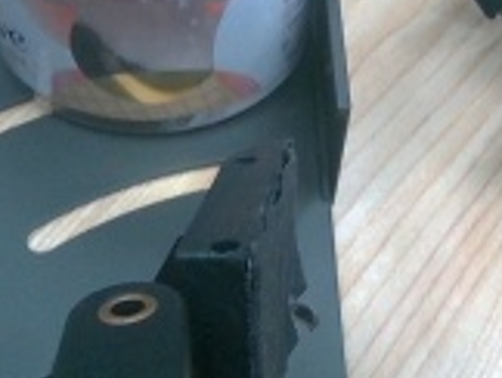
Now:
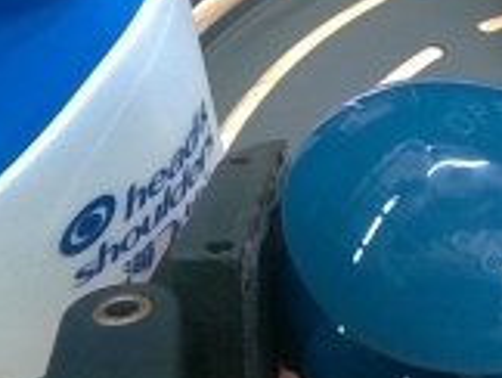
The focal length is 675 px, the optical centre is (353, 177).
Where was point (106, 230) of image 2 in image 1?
out of view
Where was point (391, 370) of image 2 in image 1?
out of view
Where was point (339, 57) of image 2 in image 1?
out of view
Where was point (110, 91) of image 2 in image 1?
out of view
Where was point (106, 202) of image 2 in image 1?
out of view
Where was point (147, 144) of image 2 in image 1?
out of view
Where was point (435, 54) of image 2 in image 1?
out of view
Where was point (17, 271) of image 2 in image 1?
out of view
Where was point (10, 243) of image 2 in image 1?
out of view
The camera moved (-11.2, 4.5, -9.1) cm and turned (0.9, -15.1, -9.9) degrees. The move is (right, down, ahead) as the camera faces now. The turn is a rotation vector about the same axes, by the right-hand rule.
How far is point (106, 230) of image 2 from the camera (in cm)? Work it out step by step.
Match in image 1: out of view, so can't triangulate
Depth by eye ≈ 9.7 cm
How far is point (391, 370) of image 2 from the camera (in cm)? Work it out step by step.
Match in image 1: out of view, so can't triangulate
Depth by eye ≈ 8.1 cm
